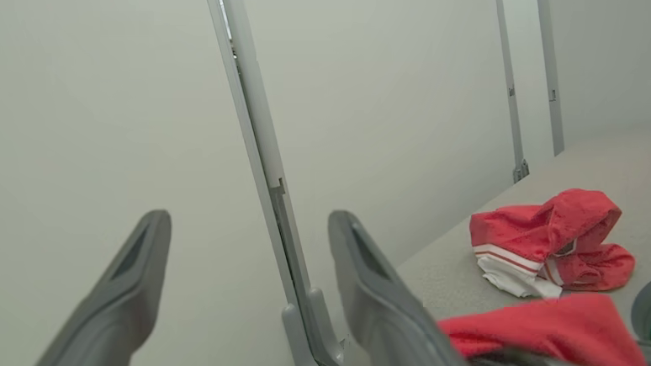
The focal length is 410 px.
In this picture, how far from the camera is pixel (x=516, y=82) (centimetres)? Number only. 153.2
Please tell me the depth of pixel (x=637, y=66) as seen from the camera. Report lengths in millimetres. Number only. 1241
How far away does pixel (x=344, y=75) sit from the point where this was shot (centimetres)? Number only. 96.8
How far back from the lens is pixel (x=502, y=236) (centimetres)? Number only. 55.7
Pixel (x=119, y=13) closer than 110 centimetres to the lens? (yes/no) yes
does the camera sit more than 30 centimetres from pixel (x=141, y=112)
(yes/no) yes
